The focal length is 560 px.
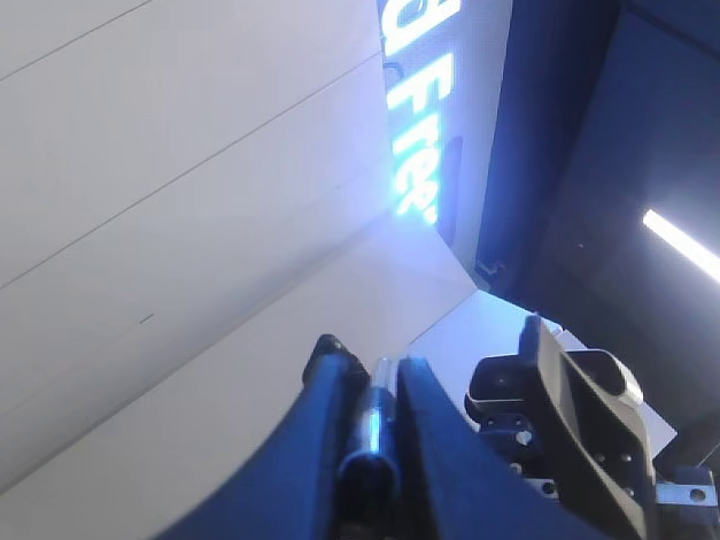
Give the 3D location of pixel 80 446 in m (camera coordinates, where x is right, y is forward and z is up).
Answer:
(-0.866, 1.792, -0.546)

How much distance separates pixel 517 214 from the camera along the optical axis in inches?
81.58

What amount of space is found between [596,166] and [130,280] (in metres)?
1.43

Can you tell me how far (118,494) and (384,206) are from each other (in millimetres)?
1195

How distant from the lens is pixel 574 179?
1.91m

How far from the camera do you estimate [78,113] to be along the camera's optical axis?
1.03 meters

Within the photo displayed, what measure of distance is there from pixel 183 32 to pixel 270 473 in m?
1.08

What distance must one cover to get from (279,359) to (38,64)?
110.3 cm

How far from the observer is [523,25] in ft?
4.58

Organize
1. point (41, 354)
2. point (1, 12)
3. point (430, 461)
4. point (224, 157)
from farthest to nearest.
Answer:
1. point (41, 354)
2. point (224, 157)
3. point (1, 12)
4. point (430, 461)

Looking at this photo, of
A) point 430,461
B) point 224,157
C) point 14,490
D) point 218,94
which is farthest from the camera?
point 14,490

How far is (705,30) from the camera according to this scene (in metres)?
1.33

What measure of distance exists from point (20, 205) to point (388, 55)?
82.5 cm

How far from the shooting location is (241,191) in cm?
141.2

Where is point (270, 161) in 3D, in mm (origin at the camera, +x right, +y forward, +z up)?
(-220, 1382, 267)

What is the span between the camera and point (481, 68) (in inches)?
58.74

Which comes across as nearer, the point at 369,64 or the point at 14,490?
the point at 369,64

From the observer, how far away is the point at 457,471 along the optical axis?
3.05 inches

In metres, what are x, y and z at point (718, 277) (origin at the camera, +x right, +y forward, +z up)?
(0.903, 1.439, -0.018)

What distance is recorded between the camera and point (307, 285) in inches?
72.80

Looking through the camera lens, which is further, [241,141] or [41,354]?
[41,354]

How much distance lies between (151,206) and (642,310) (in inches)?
65.49

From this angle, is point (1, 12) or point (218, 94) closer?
point (1, 12)
